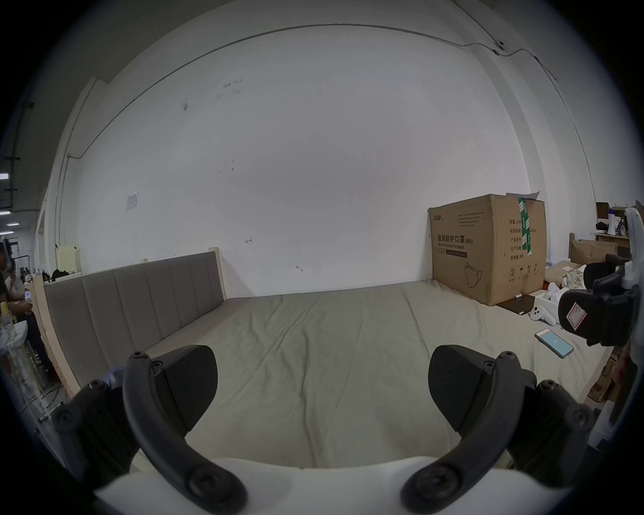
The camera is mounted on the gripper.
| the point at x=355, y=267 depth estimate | 124.5 centimeters. |
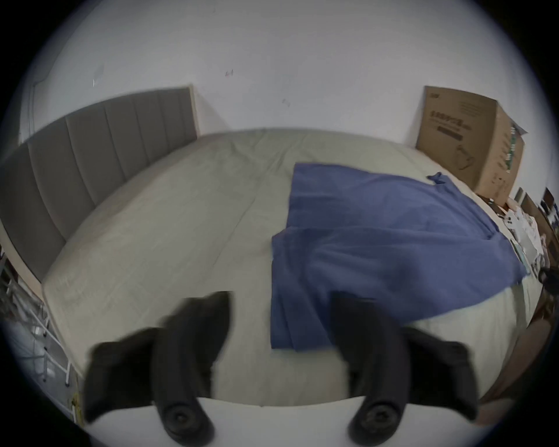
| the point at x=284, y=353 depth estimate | 11.0 centimeters. |
